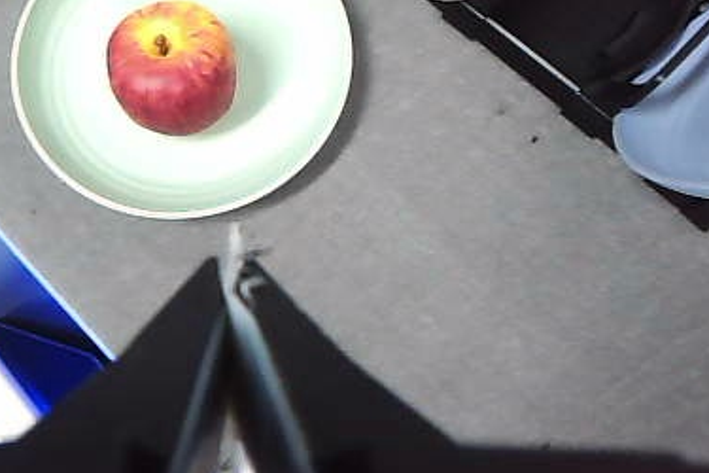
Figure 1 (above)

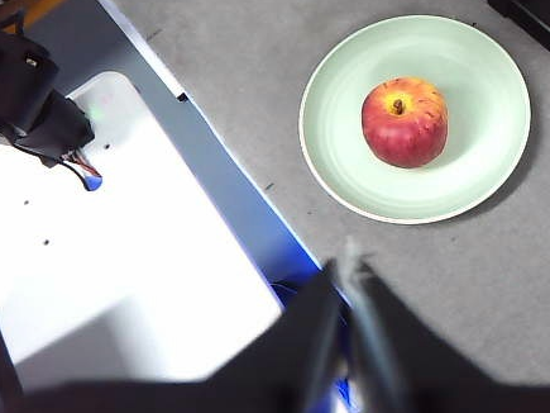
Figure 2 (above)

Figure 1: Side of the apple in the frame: left.
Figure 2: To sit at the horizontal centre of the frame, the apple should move left.
